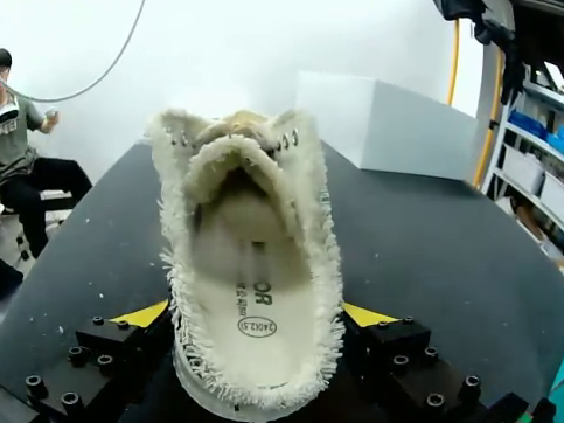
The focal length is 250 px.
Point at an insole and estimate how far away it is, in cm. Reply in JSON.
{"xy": [252, 281], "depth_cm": 12.2}
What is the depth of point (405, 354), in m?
0.062
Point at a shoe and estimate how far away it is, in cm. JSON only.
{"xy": [252, 255], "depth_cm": 13.6}
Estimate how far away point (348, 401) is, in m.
0.089
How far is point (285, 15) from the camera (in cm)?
108.7
